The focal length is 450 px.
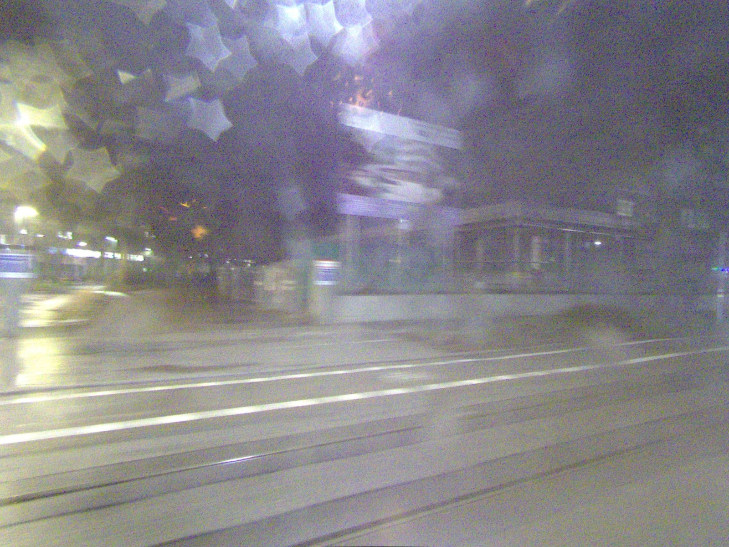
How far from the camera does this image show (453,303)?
53.1 ft

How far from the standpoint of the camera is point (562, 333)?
12.0 m

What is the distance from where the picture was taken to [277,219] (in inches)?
1557

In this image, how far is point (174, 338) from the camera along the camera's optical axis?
34.0 ft

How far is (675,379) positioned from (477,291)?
10057 millimetres

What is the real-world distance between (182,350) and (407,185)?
965 cm

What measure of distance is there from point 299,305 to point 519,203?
16.5 m

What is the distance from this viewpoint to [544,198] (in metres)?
27.1

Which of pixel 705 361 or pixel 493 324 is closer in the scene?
pixel 705 361

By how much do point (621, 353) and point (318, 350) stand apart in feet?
20.8

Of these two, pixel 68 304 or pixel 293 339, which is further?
pixel 68 304

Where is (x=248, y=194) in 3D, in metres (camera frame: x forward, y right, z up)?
(40.59, -10.38, 6.78)

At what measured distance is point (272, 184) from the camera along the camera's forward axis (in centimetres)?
4180

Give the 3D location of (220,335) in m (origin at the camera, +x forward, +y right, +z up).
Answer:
(10.70, -3.38, -1.41)

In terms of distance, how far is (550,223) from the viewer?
26523 mm

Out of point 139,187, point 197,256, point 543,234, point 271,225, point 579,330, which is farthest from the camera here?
point 197,256

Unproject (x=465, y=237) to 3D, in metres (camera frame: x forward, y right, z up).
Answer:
(38.18, 8.73, 2.93)

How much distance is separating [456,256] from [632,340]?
22292mm

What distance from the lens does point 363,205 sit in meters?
15.0

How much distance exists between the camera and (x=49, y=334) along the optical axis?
10046 millimetres

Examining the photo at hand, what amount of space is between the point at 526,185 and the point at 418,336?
24657mm

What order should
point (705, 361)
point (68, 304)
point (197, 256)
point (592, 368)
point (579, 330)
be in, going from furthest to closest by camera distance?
point (197, 256) → point (68, 304) → point (579, 330) → point (705, 361) → point (592, 368)

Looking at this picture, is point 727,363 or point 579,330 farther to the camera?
point 579,330
